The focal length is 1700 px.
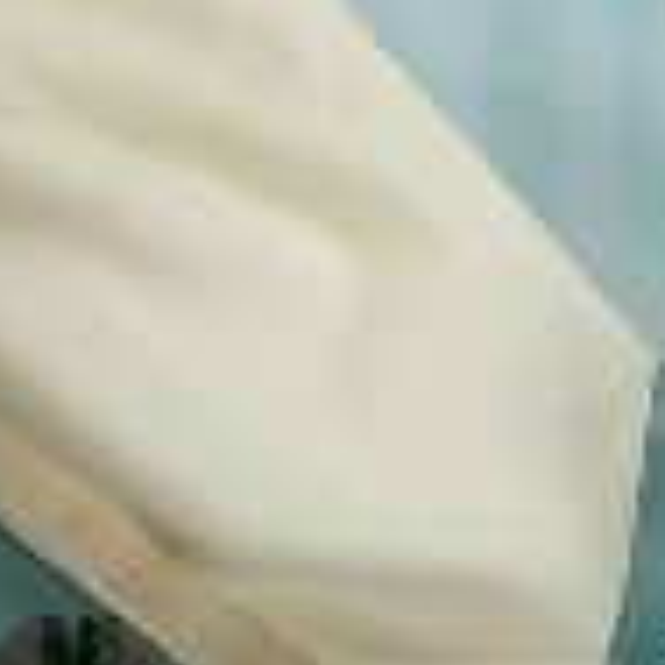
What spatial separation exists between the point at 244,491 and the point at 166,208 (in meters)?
0.07

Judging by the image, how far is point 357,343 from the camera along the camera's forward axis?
43.3cm

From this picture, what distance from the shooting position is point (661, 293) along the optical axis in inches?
23.11

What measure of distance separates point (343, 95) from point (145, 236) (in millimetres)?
90

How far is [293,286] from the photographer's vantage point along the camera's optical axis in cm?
42.1

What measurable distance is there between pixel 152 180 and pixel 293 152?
4.9 cm

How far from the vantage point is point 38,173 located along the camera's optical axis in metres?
0.36

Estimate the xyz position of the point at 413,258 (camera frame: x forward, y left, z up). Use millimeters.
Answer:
(457, -21, 20)

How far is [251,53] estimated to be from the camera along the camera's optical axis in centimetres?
42.8

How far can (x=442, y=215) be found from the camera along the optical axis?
1.539 feet

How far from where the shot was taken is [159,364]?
37.7 cm

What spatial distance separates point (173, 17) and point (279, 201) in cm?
5.2

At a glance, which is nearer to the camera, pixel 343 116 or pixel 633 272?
pixel 343 116

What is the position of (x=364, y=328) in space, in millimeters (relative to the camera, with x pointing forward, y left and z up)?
(437, -8, 1)

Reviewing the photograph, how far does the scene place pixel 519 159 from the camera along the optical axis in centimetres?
53.8

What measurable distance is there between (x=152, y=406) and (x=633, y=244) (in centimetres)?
25.3

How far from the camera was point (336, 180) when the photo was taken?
0.44 metres

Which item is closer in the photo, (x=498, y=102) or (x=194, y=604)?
(x=194, y=604)

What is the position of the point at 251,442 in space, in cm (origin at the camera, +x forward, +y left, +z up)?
(39.1, 1.8, -2.5)

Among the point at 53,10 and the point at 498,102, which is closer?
the point at 53,10
